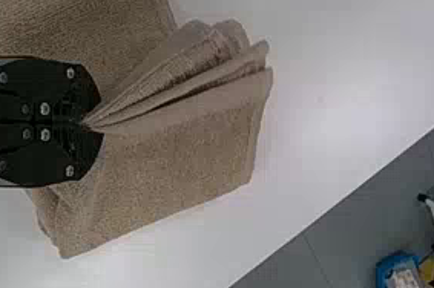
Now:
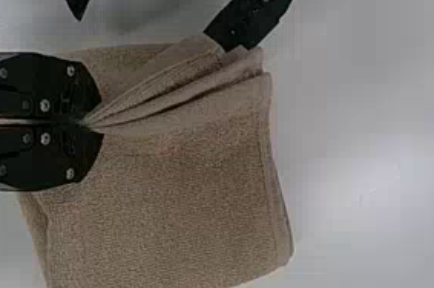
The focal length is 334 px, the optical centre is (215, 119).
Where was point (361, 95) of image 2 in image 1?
out of view
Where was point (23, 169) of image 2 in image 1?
on the gripper
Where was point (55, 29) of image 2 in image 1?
out of view
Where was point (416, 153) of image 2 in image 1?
out of view
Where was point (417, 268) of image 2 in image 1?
[392, 110]
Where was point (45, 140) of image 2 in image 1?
on the gripper
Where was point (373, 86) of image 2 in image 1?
out of view
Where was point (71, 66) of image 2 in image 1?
on the gripper
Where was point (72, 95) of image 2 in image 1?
on the gripper
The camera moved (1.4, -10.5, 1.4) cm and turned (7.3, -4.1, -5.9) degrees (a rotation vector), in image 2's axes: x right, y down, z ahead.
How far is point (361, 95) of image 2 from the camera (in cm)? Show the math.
In image 1: out of view, so can't triangulate
Depth ≈ 32.0 cm
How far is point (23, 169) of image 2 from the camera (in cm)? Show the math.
In image 1: it moves with the camera, so can't triangulate
Depth ≈ 14.2 cm
